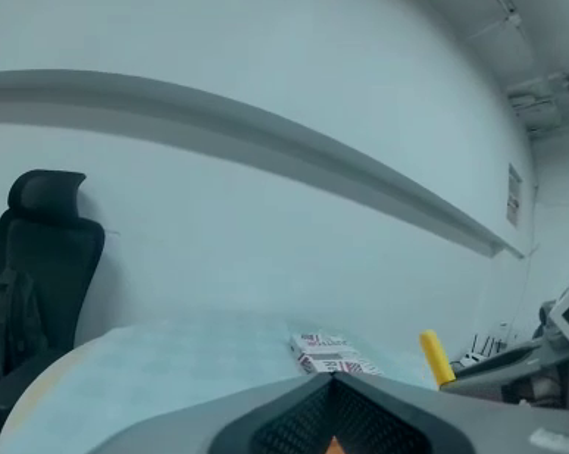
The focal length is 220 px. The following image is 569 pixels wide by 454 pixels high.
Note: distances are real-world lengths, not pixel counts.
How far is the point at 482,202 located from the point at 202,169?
5.603 feet

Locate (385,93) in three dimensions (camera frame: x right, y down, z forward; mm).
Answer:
(449, -653, 932)

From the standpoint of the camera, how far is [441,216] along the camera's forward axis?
4.140 ft

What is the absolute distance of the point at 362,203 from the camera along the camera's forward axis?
1.055 m

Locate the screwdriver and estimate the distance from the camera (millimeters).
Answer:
[435, 357], 161 millimeters

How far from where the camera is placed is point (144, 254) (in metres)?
0.759

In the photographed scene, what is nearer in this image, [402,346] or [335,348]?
[335,348]

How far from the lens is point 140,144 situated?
30.30 inches

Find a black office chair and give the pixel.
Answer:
[34, 290]

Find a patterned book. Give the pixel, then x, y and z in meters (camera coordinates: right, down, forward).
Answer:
[325,353], at (0.102, 0.332, 0.514)

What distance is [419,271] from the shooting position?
117.9cm

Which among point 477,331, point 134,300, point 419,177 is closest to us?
point 134,300

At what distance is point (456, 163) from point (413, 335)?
1.133 m

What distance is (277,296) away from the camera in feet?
2.957

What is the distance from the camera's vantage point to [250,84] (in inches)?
29.36

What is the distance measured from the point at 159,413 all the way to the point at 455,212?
1.605 m

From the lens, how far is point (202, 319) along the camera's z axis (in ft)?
2.302

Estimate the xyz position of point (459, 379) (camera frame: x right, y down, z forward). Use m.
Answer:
(0.168, 0.145, 0.141)

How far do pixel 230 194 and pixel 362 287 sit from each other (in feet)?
2.476

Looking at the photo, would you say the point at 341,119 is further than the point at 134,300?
Yes
